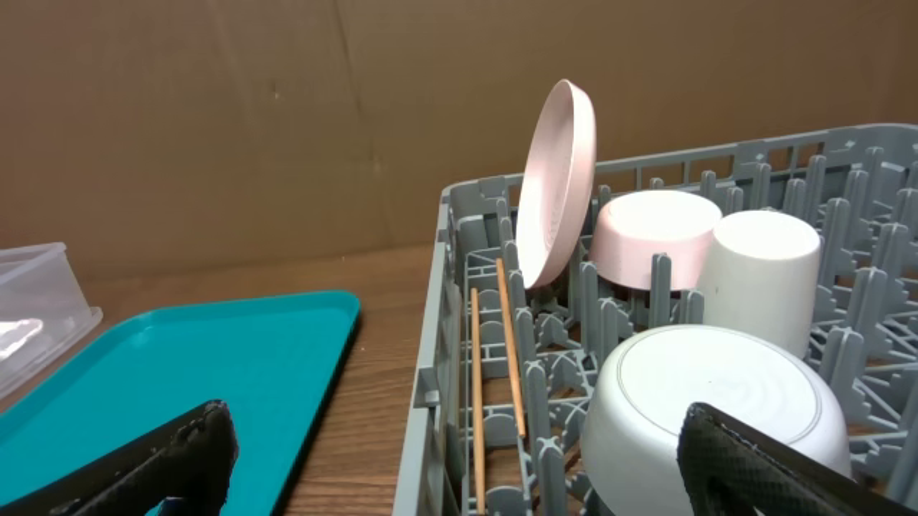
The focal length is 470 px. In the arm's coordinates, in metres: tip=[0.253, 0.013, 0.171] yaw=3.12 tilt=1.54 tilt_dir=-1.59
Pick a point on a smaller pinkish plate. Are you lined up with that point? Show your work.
Smaller pinkish plate: at (659, 228)
Going straight down, the gripper lands: below the image
Gap right in the image ≈ 0.147 m
Gap up in the image ≈ 0.269 m
Image right, in the arm's axes = (cos(yaw), sin(yaw)) = (cos(3.12), sin(3.12)) = (-1.000, 0.022)
Image up, in the arm's axes = (-sin(yaw), cos(yaw)) = (-0.022, -1.000)
Move = gap right · image right + gap up · image up = 0.147 · (-1.000, 0.022) + 0.269 · (-0.022, -1.000) = (-0.153, -0.266) m
New position = tip + move = (0.253, 0.013) + (-0.153, -0.266) = (0.100, -0.253) m
Distance to move = √((-0.153)² + (-0.266)²) = 0.307 m
Lined up (within 0.02 m)? 0.307 ≥ 0.02, so no
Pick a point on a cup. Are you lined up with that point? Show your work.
Cup: at (769, 280)
Going straight down, the gripper lands: below the image
Gap right in the image ≈ 0.173 m
Gap up in the image ≈ 0.169 m
Image right, in the arm's axes = (cos(yaw), sin(yaw)) = (cos(3.12), sin(3.12)) = (-1.000, 0.022)
Image up, in the arm's axes = (-sin(yaw), cos(yaw)) = (-0.022, -1.000)
Move = gap right · image right + gap up · image up = 0.173 · (-1.000, 0.022) + 0.169 · (-0.022, -1.000) = (-0.177, -0.165) m
New position = tip + move = (0.253, 0.013) + (-0.177, -0.165) = (0.076, -0.152) m
Distance to move = √((-0.177)² + (-0.165)²) = 0.242 m
Lined up (within 0.02 m)? 0.242 ≥ 0.02, so no
